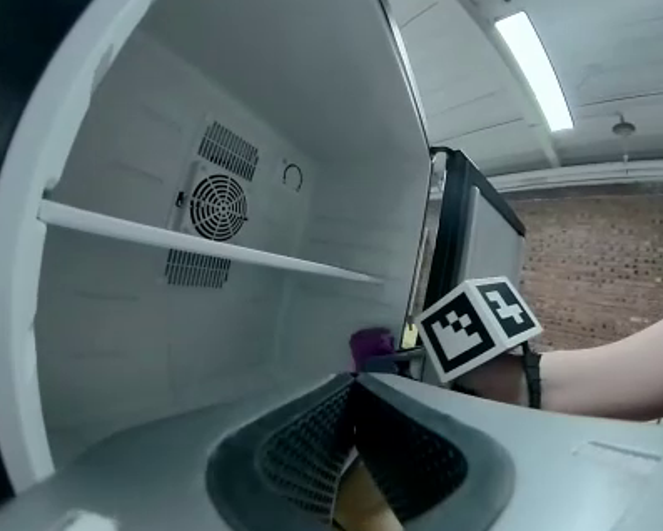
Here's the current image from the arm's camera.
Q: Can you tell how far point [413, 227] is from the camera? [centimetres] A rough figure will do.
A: 35 cm.
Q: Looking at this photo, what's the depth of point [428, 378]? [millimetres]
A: 211 mm.
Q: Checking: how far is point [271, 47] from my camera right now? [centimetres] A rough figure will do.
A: 18 cm.
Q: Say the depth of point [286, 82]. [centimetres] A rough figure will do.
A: 23 cm.
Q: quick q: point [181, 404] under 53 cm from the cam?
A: Yep.
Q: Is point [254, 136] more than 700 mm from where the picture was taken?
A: Nope.
